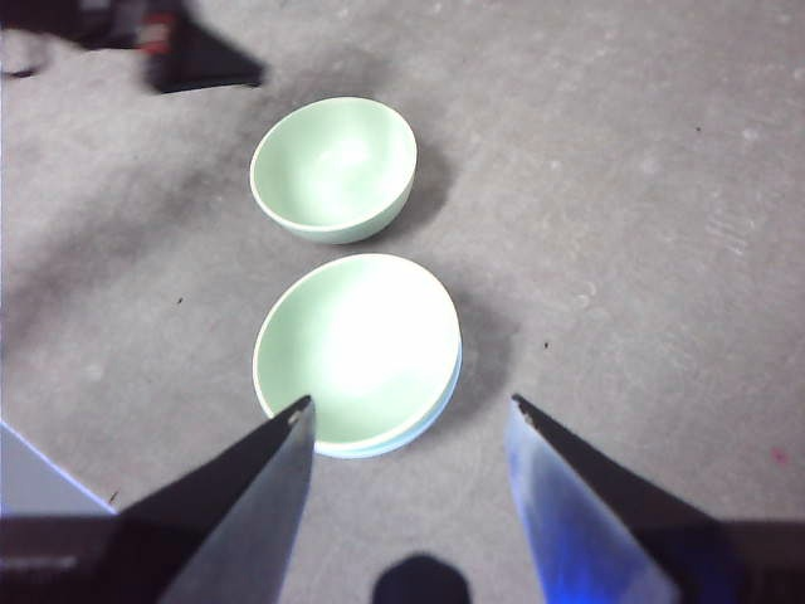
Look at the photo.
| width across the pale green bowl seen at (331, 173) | 5 inches |
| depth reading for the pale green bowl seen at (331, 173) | 20 inches |
